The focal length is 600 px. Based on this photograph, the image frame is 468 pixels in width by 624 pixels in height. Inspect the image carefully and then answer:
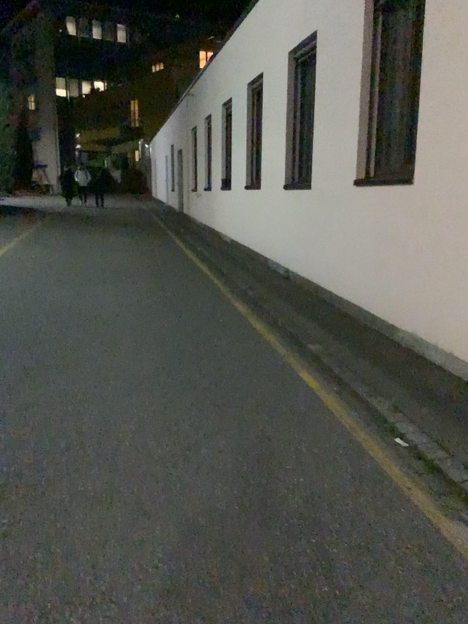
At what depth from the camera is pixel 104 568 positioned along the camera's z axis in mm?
2155

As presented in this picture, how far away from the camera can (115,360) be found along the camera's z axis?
4.52 meters

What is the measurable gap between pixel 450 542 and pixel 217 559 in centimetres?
95

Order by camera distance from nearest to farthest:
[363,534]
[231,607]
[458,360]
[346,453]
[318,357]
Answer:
[231,607], [363,534], [346,453], [458,360], [318,357]

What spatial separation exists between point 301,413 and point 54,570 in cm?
190

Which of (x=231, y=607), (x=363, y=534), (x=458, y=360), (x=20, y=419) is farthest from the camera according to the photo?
(x=458, y=360)

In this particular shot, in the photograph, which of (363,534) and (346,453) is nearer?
(363,534)

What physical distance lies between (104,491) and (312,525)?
0.93m

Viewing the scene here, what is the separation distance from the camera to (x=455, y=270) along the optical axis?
13.6ft

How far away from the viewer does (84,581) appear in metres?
2.08

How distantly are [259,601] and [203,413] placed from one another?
1.66m

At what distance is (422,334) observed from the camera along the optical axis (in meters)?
4.65

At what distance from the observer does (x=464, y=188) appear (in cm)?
401

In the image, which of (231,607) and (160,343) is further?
(160,343)

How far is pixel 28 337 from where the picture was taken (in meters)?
4.98

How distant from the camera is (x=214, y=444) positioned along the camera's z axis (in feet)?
10.5

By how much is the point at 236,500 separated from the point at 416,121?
3297mm

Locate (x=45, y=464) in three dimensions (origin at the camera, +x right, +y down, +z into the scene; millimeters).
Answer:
(-911, 737, 2894)

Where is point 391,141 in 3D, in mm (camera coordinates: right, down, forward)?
(1309, -1421, 5010)

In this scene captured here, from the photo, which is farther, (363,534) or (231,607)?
(363,534)

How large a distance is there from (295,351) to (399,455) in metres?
1.83

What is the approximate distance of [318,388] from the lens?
13.5ft

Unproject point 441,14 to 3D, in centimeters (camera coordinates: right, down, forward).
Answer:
(145, -207, 421)
